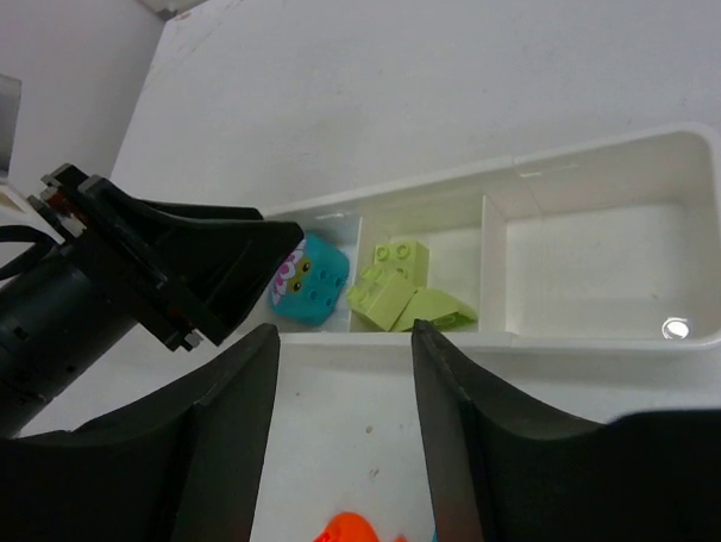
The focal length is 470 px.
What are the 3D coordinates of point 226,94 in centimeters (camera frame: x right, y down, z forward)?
(-15.8, -20.8, 55.3)

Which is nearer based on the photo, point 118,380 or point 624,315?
point 624,315

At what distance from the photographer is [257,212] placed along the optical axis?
1.048 ft

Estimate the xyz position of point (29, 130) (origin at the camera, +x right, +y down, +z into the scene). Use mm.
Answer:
(-466, -197, 655)

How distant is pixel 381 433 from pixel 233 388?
229mm

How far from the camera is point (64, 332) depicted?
21.6 centimetres

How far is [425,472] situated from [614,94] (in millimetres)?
257

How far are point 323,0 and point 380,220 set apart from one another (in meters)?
0.31

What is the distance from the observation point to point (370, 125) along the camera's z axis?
39.7 centimetres

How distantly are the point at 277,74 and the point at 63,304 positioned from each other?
0.37 metres

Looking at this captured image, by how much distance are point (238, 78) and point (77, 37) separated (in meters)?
0.34

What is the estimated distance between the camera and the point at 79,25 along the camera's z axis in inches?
27.43

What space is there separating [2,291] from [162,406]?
0.19m

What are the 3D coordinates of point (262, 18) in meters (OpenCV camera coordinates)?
(-0.118, -0.302, 0.559)

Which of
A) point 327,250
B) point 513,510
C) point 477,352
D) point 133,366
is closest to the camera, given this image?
point 513,510

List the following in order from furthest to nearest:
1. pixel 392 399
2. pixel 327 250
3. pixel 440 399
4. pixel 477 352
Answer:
pixel 327 250 > pixel 392 399 > pixel 477 352 > pixel 440 399

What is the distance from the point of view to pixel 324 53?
46.6 centimetres

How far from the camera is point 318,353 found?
357 millimetres

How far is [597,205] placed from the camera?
0.26 meters

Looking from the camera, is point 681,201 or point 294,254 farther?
point 294,254

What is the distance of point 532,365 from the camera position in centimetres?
26.5

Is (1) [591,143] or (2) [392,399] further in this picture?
(2) [392,399]

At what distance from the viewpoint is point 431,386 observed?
0.354 ft
